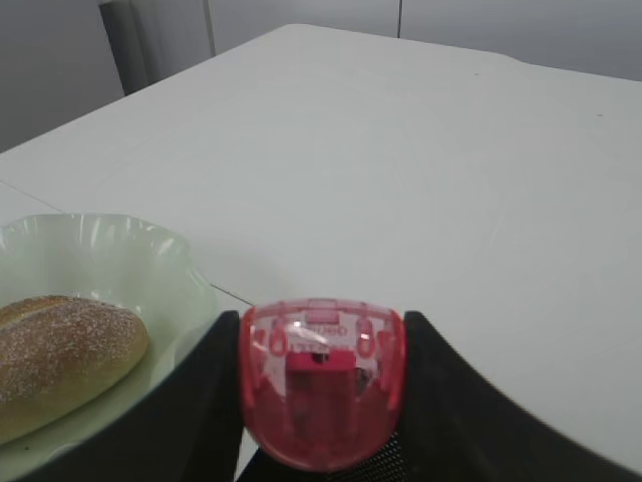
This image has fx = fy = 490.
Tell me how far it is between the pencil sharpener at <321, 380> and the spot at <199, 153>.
About 49.0 cm
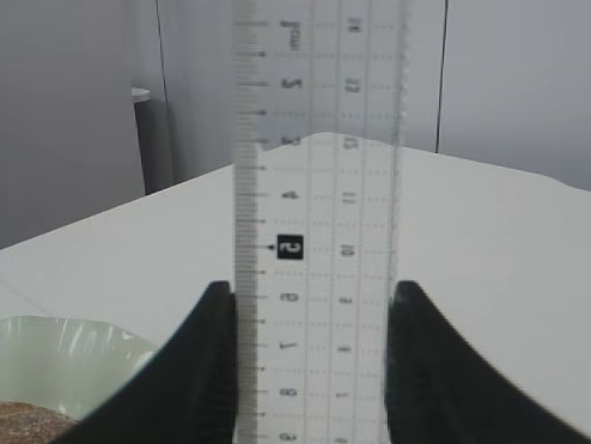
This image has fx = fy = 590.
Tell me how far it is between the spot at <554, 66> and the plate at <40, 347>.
About 74.6 cm
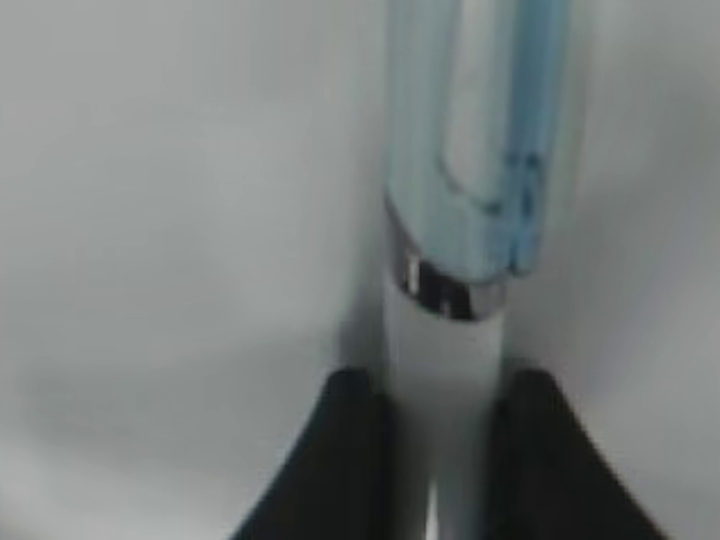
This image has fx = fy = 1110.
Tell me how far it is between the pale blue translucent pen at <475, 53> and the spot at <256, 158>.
About 2.6 cm
